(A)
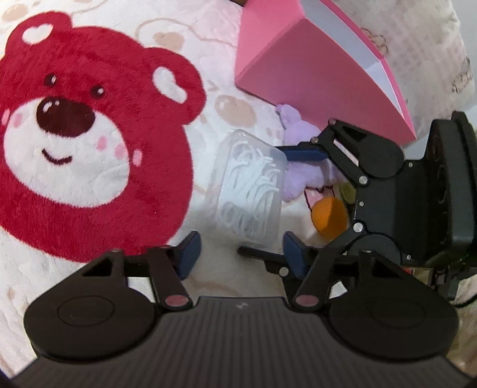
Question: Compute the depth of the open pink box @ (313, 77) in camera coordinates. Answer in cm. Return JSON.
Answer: {"answer_cm": 20.1}

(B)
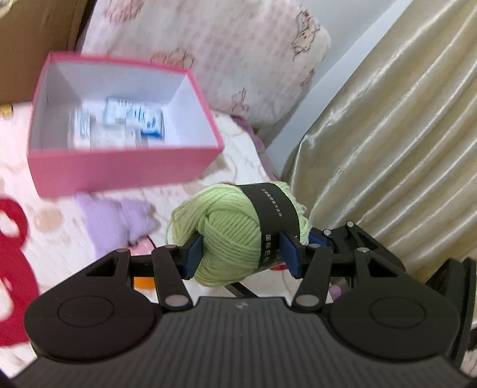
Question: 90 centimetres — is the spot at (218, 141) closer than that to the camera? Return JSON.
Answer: {"answer": true}

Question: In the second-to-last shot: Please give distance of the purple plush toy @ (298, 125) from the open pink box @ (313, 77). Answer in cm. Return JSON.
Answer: {"answer_cm": 5.7}

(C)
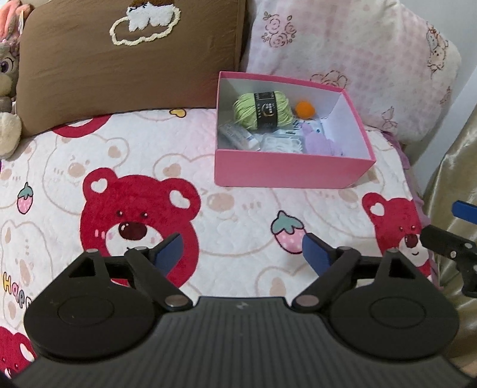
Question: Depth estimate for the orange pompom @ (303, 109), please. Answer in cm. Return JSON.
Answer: {"answer_cm": 47.8}

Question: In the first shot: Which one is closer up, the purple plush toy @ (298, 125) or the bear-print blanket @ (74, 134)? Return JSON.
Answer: {"answer": "bear-print blanket"}

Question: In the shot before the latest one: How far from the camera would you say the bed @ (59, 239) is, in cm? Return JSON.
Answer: {"answer_cm": 22.6}

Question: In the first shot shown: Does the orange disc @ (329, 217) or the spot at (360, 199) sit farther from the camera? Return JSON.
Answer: {"answer": "orange disc @ (329, 217)"}

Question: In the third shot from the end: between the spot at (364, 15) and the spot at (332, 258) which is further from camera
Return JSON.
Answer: {"answer": "spot at (364, 15)"}

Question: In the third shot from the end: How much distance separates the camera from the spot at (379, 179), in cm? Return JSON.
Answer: {"answer_cm": 15.5}

